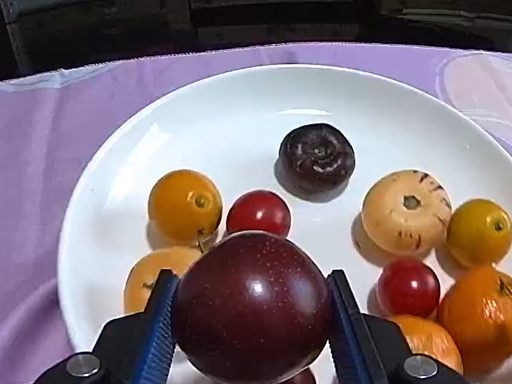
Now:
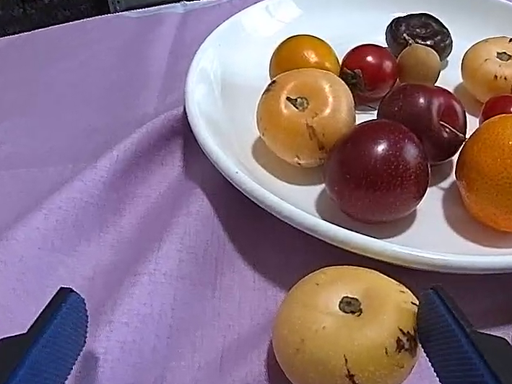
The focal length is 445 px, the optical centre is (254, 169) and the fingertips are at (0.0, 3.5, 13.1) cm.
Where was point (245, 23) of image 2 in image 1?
[121, 145]
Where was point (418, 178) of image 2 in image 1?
out of view
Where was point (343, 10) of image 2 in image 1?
[234, 113]
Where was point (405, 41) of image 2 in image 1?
[301, 169]
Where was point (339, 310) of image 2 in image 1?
out of view
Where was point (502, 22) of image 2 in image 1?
[410, 115]
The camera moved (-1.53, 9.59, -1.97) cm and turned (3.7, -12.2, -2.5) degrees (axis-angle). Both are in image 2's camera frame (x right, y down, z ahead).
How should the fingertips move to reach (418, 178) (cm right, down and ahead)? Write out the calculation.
In image 1: out of view, so can't triangulate
Estimated depth: about 15.9 cm
Right of the camera: about 6.2 cm
Down from the camera: about 0.3 cm
From the fingertips = (right, down, depth) - fingertips = (6.2, 0.3, 15.9) - (0.0, 3.5, 13.1) = (6.2, -3.2, 2.8) cm
Would the fingertips close on that exact spot? no
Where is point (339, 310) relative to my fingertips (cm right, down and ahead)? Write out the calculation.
In image 1: out of view, so can't triangulate
Estimated depth: about 12.1 cm
Right of the camera: about 2.4 cm
Down from the camera: about 4.0 cm
From the fingertips = (right, down, depth) - fingertips = (2.4, 4.0, 12.1) - (0.0, 3.5, 13.1) = (2.4, 0.5, -1.0) cm
Would the fingertips close on that exact spot? maybe
